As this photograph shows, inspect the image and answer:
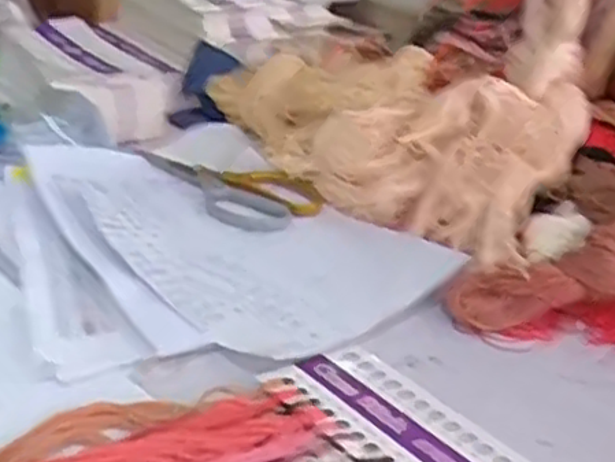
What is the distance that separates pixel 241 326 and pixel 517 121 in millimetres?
314

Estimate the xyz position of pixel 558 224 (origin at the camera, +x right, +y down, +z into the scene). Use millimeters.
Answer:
(198, -5, 645)

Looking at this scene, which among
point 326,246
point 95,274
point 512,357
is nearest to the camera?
point 512,357

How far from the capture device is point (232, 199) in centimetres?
76.8

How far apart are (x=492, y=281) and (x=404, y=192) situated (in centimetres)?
15.7

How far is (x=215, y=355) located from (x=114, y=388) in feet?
0.221

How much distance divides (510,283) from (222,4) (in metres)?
0.506

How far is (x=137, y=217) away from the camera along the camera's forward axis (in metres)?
0.738

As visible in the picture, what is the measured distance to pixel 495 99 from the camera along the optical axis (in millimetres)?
733

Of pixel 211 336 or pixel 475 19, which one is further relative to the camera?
pixel 475 19

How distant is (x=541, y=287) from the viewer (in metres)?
0.600

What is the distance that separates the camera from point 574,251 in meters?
0.611

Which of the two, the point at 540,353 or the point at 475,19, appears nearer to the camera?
the point at 540,353

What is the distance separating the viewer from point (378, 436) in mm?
492

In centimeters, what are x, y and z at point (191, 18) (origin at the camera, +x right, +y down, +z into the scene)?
(-13.3, -24.4, 97.5)

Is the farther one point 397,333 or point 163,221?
point 163,221

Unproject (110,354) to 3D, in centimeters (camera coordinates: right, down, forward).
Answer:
(-13.0, 8.1, 56.9)

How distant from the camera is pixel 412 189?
0.737 m

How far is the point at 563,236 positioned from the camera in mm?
633

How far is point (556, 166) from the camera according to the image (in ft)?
2.301

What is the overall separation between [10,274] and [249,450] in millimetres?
281

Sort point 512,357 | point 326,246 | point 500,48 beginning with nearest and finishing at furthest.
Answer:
1. point 512,357
2. point 326,246
3. point 500,48

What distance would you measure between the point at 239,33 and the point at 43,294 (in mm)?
464
